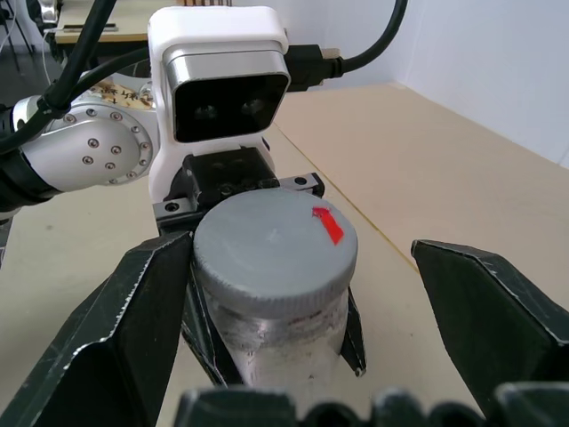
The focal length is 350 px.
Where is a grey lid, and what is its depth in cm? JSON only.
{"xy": [269, 261], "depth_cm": 9.2}
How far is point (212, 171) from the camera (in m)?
0.144
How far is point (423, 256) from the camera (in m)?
0.094
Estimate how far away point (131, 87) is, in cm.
20.2
